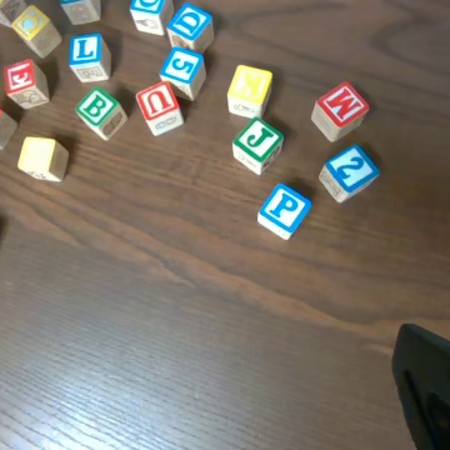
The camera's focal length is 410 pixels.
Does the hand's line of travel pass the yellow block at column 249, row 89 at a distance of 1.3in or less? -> no
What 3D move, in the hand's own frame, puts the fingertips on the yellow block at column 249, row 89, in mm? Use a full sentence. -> The hand-frame displacement from the fingertips to the yellow block at column 249, row 89 is 60mm to the right, 33mm up and 278mm forward.
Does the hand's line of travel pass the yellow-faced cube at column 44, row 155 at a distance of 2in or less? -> no
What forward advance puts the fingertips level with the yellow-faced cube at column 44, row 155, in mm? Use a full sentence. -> Counting only the direction the gripper points, the yellow-faced cube at column 44, row 155 is ahead of the jaw tips by 273mm.
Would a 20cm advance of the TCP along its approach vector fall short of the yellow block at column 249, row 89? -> yes
